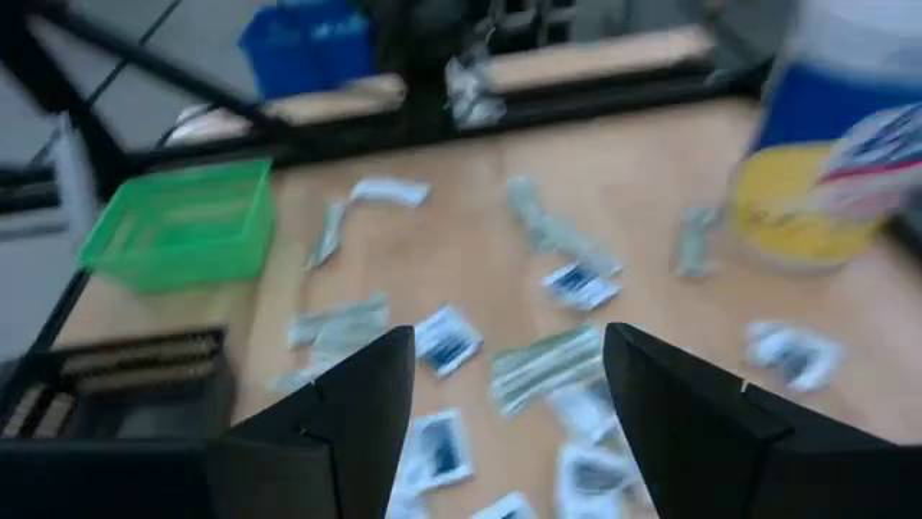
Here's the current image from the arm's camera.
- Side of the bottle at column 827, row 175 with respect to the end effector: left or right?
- Right, judging by the image.
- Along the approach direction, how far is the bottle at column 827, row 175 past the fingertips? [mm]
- Roughly 214 millimeters.
